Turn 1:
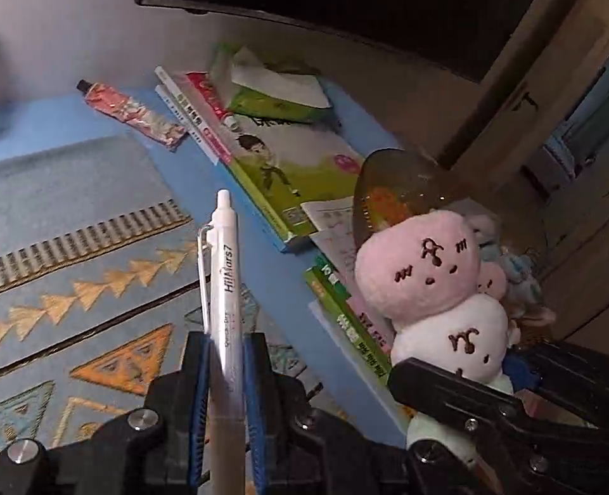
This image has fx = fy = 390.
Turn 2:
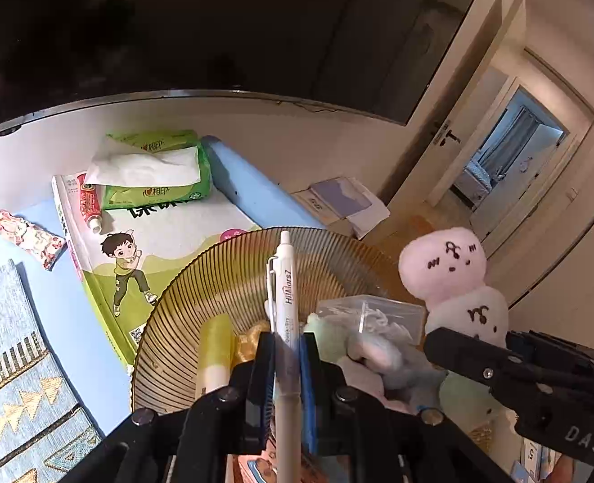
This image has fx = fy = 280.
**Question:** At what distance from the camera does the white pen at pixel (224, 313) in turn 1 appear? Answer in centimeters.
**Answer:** 11.4

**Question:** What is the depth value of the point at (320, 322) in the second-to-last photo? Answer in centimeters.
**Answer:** 35.1

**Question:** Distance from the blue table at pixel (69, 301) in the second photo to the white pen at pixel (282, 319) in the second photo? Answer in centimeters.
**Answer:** 23.1

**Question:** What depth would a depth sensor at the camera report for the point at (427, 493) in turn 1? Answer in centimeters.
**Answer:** 6.2

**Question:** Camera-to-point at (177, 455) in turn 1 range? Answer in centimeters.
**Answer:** 6.9

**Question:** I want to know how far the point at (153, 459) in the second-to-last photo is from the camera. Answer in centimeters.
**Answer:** 6.9

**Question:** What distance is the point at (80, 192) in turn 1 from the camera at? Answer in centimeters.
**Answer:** 30.0

